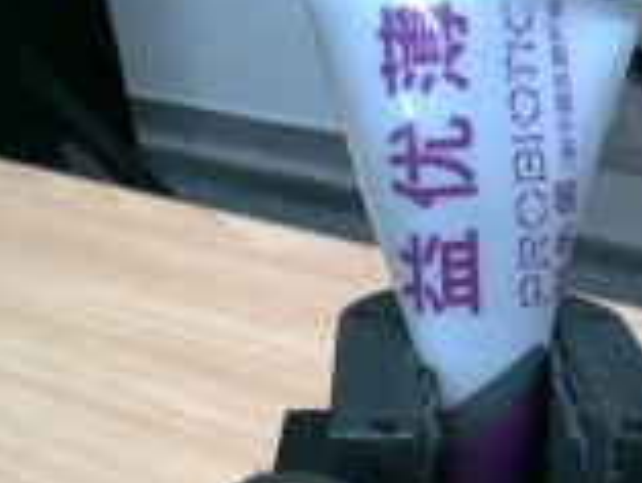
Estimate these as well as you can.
Q1. In this picture, how far from the camera is the surface at (108, 223)?
A1. 18.5 inches

Q2. The surface at (22, 116) is how far from the camera?
A2. 55.6 inches

Q3. How far into the scene is the surface at (173, 149), counting from the camera?
A3. 66.1 inches

Q4. At what distance from the camera does the surface at (345, 2) appear?
A4. 3.0 inches

Q5. What is the distance between the camera and the surface at (51, 468)?
A5. 13.3 inches

Q6. farther from camera: the surface at (509, 67) than the surface at (67, 10)? Answer yes or no.
A6. no

Q7. Tell me the distance between the surface at (173, 149) and the surface at (22, 116).
A7. 12.8 inches

